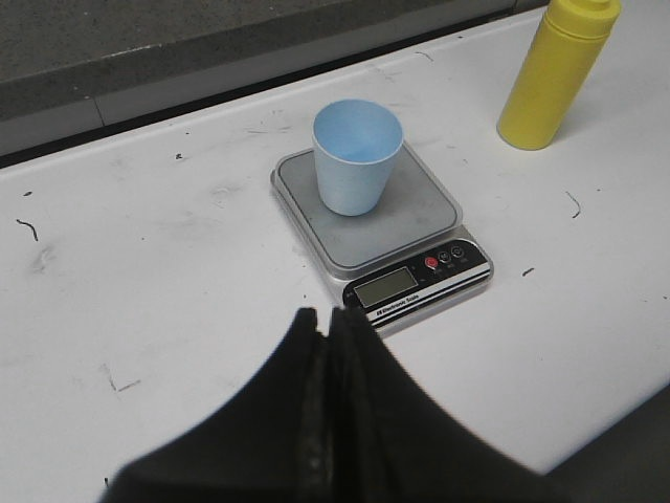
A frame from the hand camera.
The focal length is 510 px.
Would a 0.1 meters gap between the fingers be wide enough for the cup?
[a] Yes
[b] No
Answer: a
Determine whether the bottle must move left or right to become horizontally centred in the image.
[a] left
[b] right
Answer: a
Could you check if the scale @ 403,261 is to the left or right of the bottle in this image?
[a] right
[b] left
Answer: b
Compared to the cup, which way vertically is the bottle in the image, down or up?
[a] up
[b] down
Answer: a
Is the bottle found to the left or right of the cup in this wrist-cam image?
[a] left
[b] right
Answer: b
